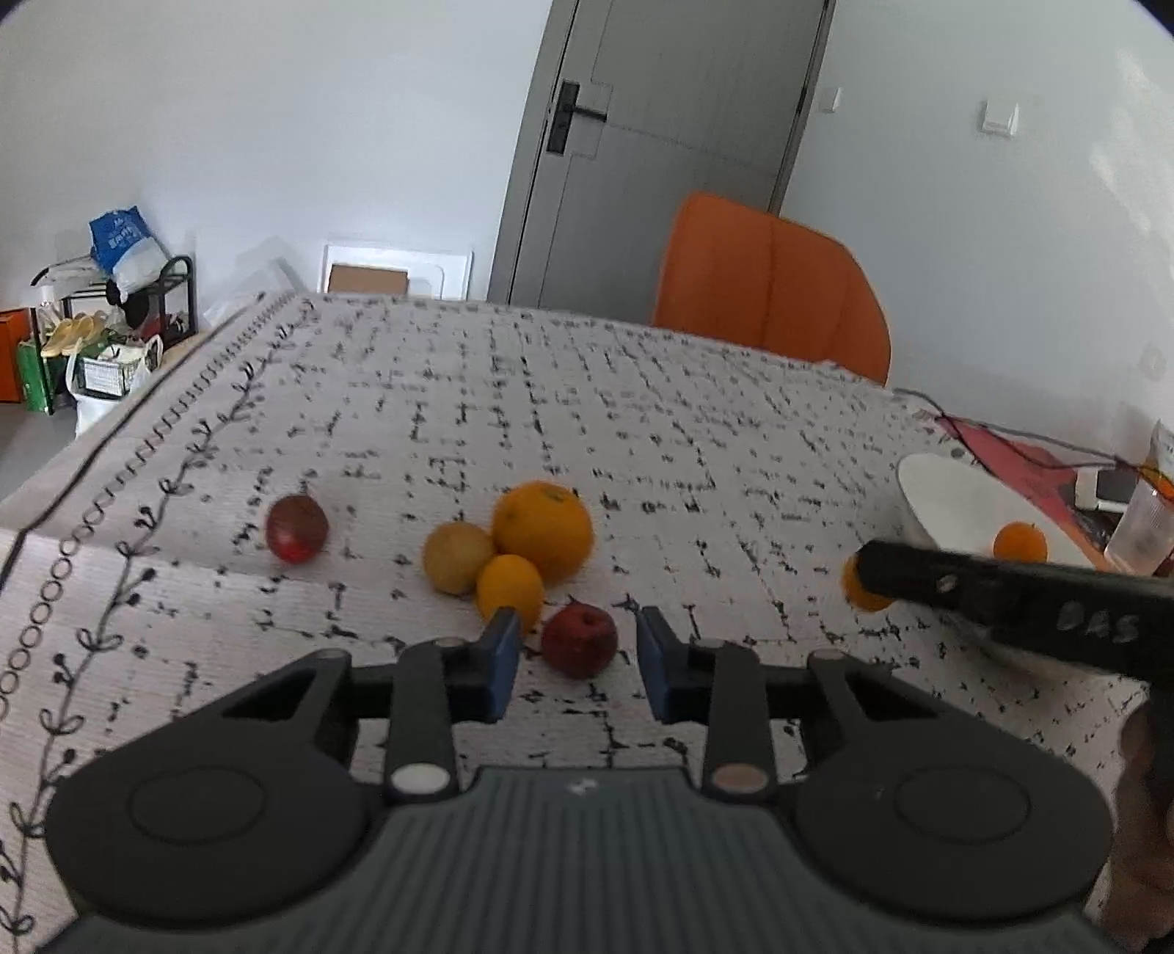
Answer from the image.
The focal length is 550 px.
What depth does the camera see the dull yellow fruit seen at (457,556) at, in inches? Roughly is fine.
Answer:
7 inches
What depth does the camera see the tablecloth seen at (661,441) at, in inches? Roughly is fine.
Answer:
12 inches
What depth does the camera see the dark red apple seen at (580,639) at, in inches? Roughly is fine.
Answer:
6 inches
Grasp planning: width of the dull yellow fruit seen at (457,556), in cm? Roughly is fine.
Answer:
2 centimetres
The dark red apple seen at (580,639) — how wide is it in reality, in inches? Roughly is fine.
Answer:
1 inch
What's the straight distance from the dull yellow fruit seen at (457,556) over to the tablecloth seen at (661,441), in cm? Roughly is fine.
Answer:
17 centimetres
